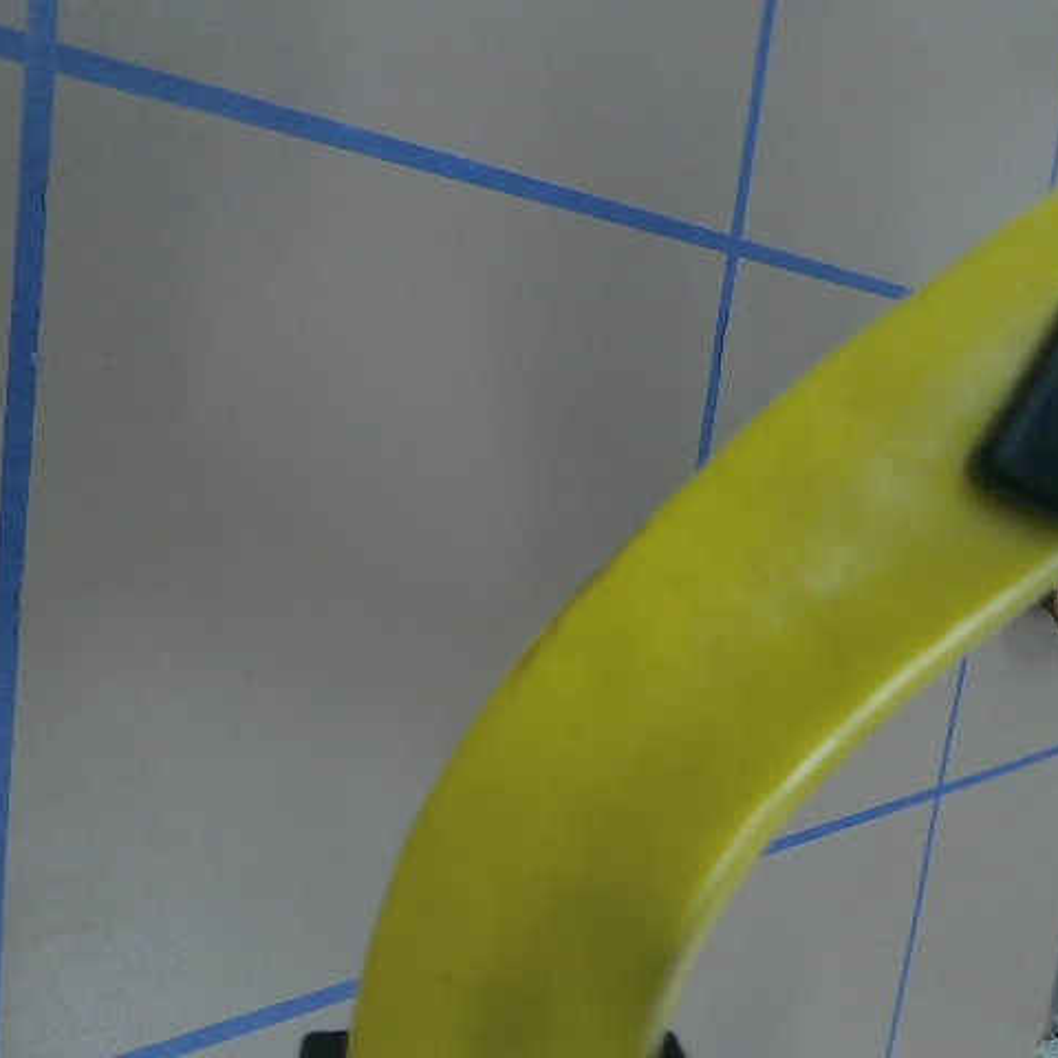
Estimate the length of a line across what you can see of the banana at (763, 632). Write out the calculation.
True size: about 2.9 cm
Edges: (645, 527), (872, 729)
Size in pixels = sqrt((872 - 645)^2 + (729 - 527)^2) = 304 px
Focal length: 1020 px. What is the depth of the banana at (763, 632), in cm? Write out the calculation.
Depth = focal length * true size / size in pixels = 1020 * 2.9 / 304 = 9.7 cm
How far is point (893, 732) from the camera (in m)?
0.820
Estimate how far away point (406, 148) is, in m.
0.443
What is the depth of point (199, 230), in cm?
39.3
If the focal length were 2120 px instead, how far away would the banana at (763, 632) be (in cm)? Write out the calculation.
Depth = focal length * true size / size in pixels = 2120 * 2.9 / 304 = 20.2 cm
